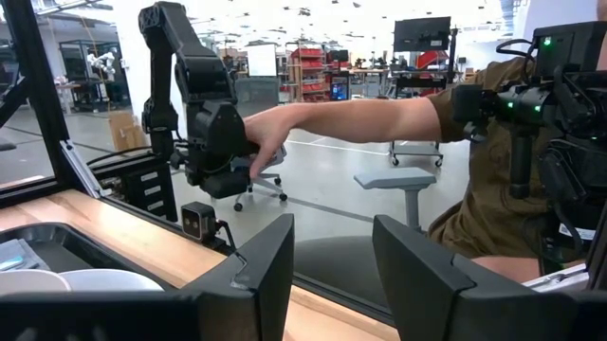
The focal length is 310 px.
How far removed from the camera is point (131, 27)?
3.369 meters

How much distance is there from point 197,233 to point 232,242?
0.053 m

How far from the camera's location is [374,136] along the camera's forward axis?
53.7 centimetres

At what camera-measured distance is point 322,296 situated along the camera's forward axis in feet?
1.161

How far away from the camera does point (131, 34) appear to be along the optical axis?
338.4 cm

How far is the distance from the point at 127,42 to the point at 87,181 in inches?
137.78

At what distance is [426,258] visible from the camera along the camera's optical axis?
0.232ft

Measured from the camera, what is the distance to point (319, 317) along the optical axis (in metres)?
0.323

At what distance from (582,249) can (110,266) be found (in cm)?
58.4

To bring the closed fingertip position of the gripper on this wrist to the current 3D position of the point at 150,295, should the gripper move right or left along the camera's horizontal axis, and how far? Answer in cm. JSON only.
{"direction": "left", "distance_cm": 2.8}

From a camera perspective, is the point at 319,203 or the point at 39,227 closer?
the point at 39,227

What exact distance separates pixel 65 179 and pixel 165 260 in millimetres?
410

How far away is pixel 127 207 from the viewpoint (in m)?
0.579

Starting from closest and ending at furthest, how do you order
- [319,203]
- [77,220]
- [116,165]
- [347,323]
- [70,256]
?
[347,323] → [70,256] → [77,220] → [116,165] → [319,203]

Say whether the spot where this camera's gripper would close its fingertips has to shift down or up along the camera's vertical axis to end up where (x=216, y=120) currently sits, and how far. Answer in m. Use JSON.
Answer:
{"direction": "up", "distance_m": 0.088}

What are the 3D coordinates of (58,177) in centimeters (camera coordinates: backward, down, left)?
(-64.9, 0.9, 53.0)

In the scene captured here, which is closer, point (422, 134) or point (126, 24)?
point (422, 134)

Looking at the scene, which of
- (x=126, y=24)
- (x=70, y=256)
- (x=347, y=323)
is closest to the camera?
(x=347, y=323)

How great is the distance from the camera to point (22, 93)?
583mm

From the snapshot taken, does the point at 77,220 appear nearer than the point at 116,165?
Yes

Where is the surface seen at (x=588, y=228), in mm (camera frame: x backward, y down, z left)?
(-344, 63, -319)

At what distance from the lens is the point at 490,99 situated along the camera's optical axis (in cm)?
39.4

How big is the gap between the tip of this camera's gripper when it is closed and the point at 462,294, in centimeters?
5.7

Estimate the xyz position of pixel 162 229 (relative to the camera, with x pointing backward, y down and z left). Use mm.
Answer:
(-503, 93, 236)

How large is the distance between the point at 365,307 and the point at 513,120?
28.7cm

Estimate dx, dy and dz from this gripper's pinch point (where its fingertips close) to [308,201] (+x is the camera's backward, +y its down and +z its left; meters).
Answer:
(-2.316, 0.200, -0.010)

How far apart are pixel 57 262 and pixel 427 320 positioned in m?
0.518
